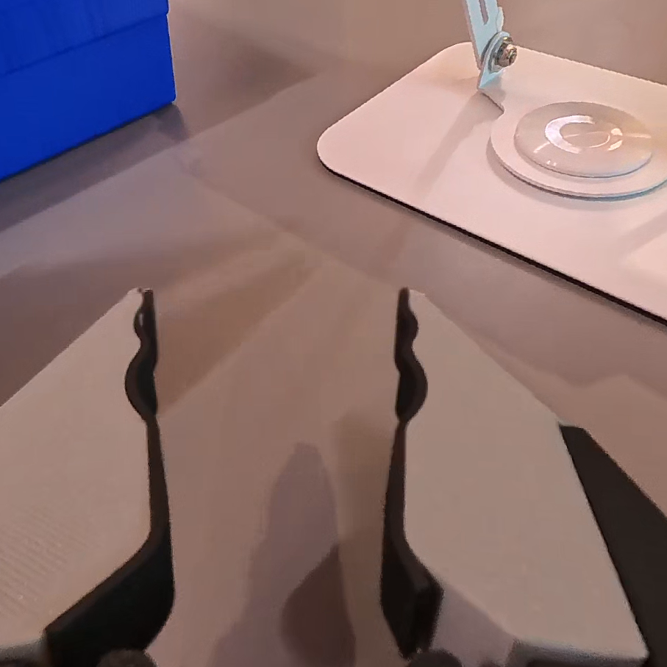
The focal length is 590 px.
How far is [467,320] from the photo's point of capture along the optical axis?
9.48 inches

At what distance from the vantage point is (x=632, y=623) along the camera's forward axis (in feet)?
0.22

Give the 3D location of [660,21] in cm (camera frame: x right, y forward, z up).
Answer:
(20.6, 41.0, 19.8)

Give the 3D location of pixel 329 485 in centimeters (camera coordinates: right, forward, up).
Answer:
(-0.3, 19.2, -5.0)

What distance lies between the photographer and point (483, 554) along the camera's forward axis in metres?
0.07

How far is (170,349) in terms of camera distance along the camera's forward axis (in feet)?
0.75

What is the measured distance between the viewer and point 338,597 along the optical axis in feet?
0.56

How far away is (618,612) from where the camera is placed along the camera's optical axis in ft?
0.22

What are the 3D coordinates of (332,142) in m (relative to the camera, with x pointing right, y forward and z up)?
(-0.003, 0.319, 0.100)

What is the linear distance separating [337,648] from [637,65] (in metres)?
0.37

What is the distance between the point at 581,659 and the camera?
63mm

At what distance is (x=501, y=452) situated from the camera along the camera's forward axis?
0.291 ft

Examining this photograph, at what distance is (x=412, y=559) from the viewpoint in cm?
7.1
